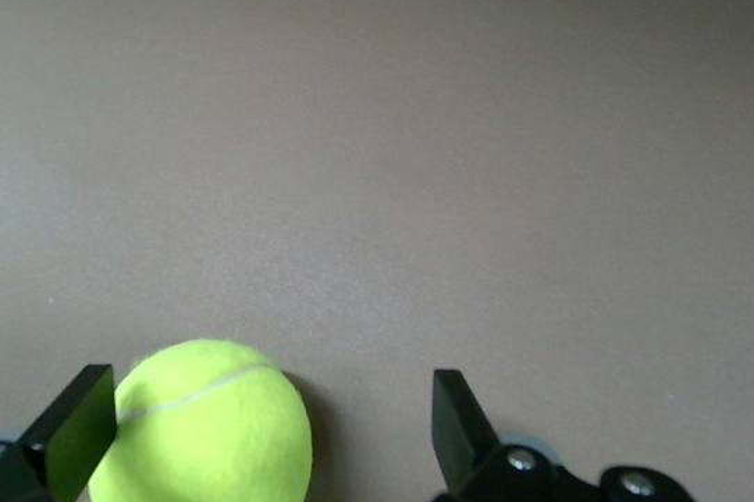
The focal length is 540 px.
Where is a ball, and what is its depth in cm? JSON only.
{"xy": [203, 428], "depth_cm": 13.8}
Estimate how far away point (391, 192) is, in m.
0.214
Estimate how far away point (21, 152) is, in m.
0.270
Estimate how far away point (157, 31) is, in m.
0.282
